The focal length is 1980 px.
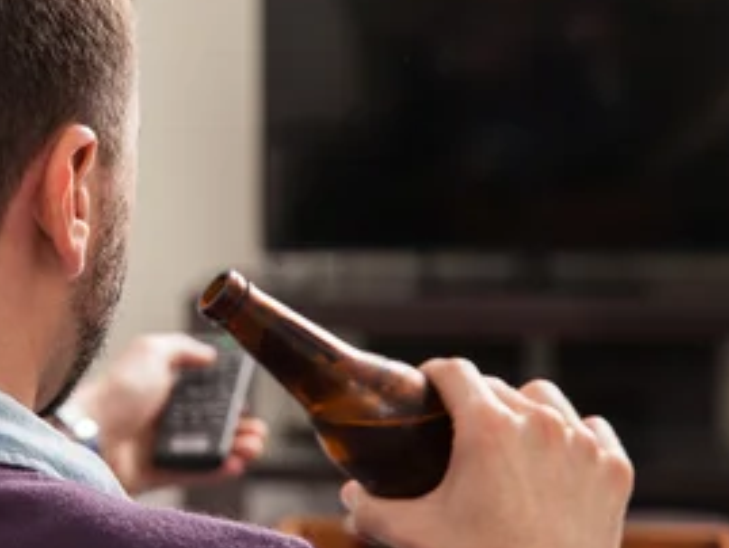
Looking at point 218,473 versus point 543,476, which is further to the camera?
point 218,473

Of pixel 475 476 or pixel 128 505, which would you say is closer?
pixel 128 505

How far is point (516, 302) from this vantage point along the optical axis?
11.8 feet

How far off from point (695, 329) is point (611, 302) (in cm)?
15

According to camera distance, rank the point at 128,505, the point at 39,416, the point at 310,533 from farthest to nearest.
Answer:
the point at 310,533, the point at 39,416, the point at 128,505

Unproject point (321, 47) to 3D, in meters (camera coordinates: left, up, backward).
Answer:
(0.08, 0.43, -3.77)

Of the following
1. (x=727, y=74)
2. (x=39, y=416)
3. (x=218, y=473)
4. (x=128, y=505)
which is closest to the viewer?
(x=128, y=505)

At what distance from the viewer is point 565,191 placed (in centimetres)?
376

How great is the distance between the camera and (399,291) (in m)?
3.71

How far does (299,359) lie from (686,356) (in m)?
2.72

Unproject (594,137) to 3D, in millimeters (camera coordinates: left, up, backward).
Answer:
(-425, 253, -3740)

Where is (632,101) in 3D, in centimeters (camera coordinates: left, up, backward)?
(-49, 32, -372)

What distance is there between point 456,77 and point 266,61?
0.36m

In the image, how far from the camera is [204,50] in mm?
4083

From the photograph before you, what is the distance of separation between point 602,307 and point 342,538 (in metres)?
1.21

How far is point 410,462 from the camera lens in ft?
4.06

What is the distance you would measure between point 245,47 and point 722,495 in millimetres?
1315

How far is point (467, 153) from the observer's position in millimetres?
3766

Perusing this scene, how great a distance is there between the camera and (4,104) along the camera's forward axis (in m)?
0.97

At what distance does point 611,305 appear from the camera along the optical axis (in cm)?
356

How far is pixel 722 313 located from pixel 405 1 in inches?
32.6

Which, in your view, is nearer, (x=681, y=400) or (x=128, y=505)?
(x=128, y=505)

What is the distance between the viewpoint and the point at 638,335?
3.56 m
